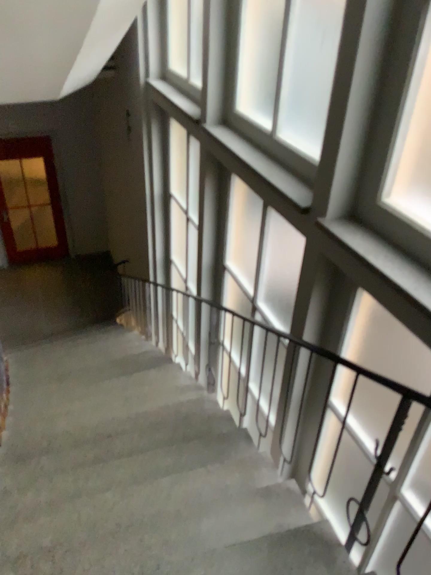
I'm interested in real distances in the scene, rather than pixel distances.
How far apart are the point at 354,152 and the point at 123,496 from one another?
2088 millimetres

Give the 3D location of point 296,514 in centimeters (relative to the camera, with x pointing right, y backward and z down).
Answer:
(40, -227, 113)

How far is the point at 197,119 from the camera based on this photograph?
3.87 meters

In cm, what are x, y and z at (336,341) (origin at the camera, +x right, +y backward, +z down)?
(69, -267, 34)

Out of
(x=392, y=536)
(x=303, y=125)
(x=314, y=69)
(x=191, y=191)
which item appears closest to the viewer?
(x=392, y=536)

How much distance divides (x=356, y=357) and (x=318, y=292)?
42 centimetres

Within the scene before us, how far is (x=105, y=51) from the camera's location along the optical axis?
13.1 ft

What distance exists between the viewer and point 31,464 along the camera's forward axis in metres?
2.99

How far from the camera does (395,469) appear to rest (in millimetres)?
2047

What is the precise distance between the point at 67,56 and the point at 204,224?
1773 mm

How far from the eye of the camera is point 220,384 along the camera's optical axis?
12.0 feet

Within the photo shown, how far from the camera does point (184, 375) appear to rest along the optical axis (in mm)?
4469

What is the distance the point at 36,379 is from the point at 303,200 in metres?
3.62

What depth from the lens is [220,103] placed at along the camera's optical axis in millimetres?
3467

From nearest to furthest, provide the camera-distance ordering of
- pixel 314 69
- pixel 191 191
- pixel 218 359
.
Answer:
pixel 314 69, pixel 218 359, pixel 191 191

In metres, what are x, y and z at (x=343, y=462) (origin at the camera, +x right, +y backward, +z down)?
(0.71, -2.60, 1.00)

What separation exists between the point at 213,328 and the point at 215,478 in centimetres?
144

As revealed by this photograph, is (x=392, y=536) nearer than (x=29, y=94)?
Yes

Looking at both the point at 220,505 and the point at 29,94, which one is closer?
the point at 220,505

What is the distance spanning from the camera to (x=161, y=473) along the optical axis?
8.78 ft

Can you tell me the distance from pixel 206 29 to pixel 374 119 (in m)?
2.17

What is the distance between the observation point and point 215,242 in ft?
13.4

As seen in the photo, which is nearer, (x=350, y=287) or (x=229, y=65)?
(x=350, y=287)
